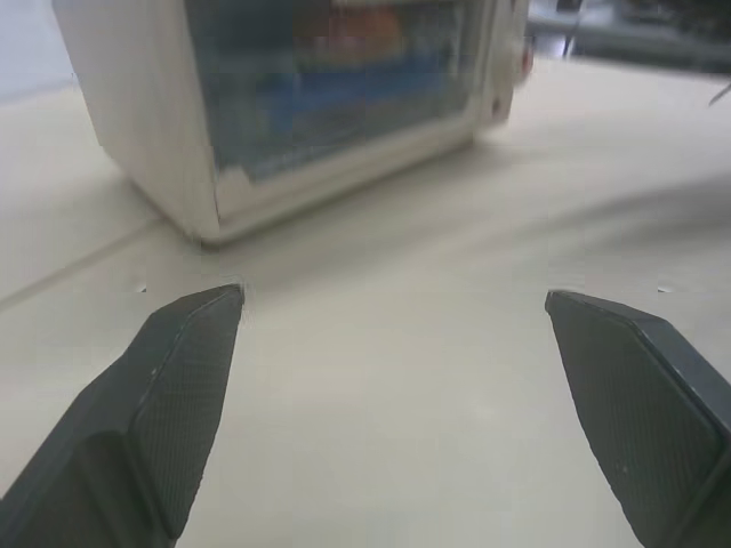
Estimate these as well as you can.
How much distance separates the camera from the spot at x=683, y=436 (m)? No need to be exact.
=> 0.06
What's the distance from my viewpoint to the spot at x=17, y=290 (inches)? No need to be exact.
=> 10
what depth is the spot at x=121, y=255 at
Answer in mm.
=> 281
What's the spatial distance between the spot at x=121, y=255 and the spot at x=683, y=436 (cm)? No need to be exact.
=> 30
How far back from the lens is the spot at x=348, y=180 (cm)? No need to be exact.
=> 32
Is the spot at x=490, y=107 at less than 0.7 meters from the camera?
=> yes
